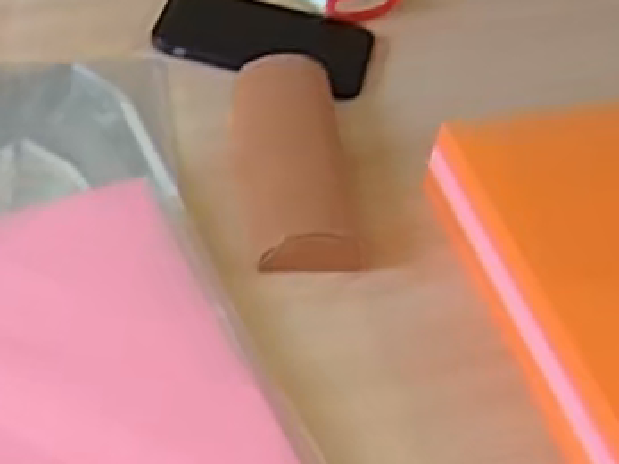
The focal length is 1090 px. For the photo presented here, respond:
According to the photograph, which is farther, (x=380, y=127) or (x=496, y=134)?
(x=380, y=127)

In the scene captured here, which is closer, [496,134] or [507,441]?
[507,441]

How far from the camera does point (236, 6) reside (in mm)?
822

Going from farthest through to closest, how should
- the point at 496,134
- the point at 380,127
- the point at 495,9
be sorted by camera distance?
the point at 495,9 > the point at 380,127 > the point at 496,134

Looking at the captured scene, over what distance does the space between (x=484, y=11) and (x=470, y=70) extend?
0.244 feet

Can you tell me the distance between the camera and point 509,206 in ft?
2.239

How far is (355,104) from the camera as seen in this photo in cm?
78.1

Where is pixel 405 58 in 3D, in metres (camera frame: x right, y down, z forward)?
(0.071, -0.130, 0.820)

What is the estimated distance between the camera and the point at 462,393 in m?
0.613

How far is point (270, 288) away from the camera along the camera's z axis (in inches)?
25.44

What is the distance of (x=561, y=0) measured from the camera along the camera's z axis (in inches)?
35.73

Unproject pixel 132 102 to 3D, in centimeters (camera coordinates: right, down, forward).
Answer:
(-11.8, -8.6, 71.7)

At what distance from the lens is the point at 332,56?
808 mm

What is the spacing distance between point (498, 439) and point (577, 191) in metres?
0.164

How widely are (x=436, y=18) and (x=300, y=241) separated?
0.986ft

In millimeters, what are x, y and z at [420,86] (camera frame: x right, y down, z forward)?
(79, -106, 799)

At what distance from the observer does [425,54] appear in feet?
2.704

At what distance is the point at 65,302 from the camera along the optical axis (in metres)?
0.563

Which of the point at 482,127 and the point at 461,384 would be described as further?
the point at 482,127

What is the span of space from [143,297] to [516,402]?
0.214 m

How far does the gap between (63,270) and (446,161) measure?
24.9cm

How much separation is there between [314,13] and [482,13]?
13.4cm

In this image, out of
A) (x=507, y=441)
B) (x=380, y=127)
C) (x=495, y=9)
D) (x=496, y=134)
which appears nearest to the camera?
(x=507, y=441)
